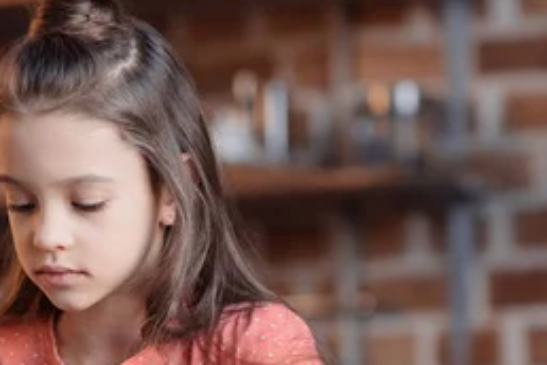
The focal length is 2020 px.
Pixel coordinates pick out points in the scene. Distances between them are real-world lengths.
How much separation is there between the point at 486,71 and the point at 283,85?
0.29 metres

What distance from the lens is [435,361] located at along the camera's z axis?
2.93 m

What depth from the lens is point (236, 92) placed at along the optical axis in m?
2.97

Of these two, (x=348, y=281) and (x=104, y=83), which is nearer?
(x=104, y=83)

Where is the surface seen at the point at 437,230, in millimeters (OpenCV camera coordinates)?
(239, 70, 2956)

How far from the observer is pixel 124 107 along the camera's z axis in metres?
1.58

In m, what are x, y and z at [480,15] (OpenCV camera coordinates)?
(0.30, -0.24, 2.96)

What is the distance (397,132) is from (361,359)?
0.35 m

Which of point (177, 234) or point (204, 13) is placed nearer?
point (177, 234)

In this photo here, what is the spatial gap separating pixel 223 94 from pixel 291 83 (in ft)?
0.35

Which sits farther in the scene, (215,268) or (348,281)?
(348,281)

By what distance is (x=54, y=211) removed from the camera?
57.6 inches

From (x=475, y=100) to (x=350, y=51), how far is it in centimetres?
20

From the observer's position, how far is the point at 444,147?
2.92 metres

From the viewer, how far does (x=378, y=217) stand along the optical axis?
299 centimetres

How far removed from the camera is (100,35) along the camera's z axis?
163 cm

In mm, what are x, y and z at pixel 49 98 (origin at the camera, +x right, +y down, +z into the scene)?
(-170, -64, 1535)

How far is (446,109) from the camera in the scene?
115 inches

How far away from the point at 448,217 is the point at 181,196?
135 centimetres

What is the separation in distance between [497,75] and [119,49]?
4.55 feet

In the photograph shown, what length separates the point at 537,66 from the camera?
292cm
